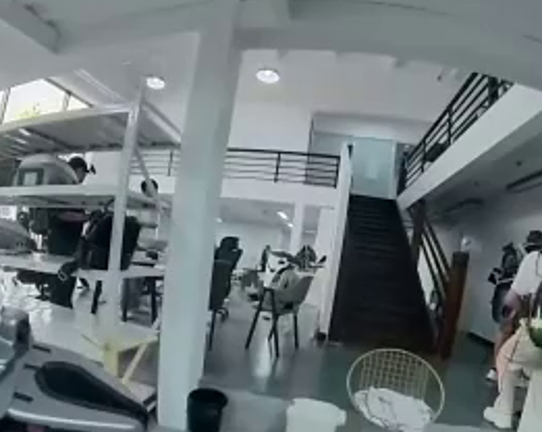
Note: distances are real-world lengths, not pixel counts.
d(the spot at pixel (239, 333), the spot at pixel (17, 331)) - 3.37 m
camera range to the spot at pixel (374, 403) - 1.35 m
viewer distance to the spot at pixel (314, 410) - 1.46 m
the spot at pixel (239, 333) depth value - 3.32 m
the spot at pixel (511, 127) camera distance - 2.37 m
